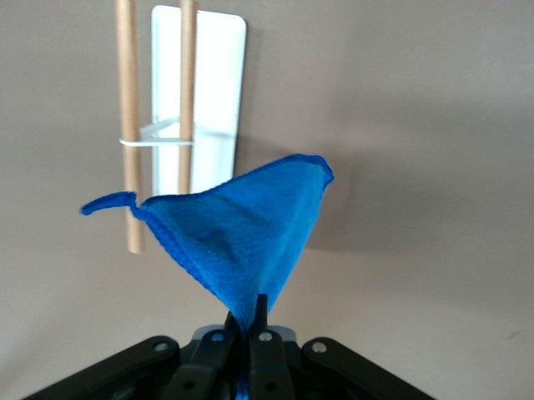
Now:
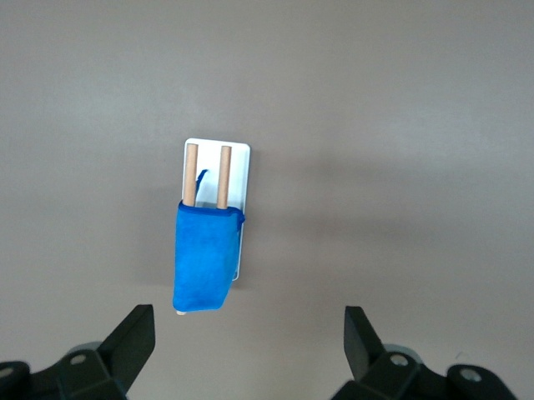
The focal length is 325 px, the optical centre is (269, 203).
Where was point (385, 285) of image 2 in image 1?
[426, 239]
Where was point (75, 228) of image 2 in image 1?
[26, 133]
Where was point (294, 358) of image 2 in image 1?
[295, 314]
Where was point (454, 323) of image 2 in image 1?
[517, 298]
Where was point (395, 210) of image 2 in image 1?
[459, 134]
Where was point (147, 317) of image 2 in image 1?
on the gripper
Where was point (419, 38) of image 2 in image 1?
out of view
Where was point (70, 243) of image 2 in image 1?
[23, 152]
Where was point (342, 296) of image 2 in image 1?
[365, 247]
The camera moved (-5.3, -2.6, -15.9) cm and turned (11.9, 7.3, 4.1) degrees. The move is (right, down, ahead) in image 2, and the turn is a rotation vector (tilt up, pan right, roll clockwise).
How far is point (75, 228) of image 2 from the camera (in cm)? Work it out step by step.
Match in image 1: (26, 133)
Lens distortion: small
Without the rotation = (26, 133) rotated by (-11.9, -7.3, -4.1) degrees = (-43, 218)
Parallax in x = -43 − 75 = -118 px
Pixels from centre = -43 − 269 = -312 px
Depth = (focal length × move right − pixels from centre × move ahead) ÷ parallax = (325 × (-5.3) − (-312) × (-15.9)) ÷ (-118) = (-1722.5 − 4960.8) ÷ (-118) = -6683.3 ÷ (-118) = 56.6 cm
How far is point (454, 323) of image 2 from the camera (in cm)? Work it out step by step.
Match in image 1: (517, 298)
Lens distortion: small
Without the rotation = (517, 298) rotated by (-11.9, -7.3, -4.1) degrees = (481, 348)
Parallax in x = 481 − 454 = 27 px
Pixels from centre = 481 − 269 = 212 px
Depth = (focal length × move right − pixels from centre × move ahead) ÷ parallax = (325 × (-5.3) − 212 × (-15.9)) ÷ 27 = (-1722.5 − (-3370.8)) ÷ 27 = 1648.3 ÷ 27 = 61.0 cm
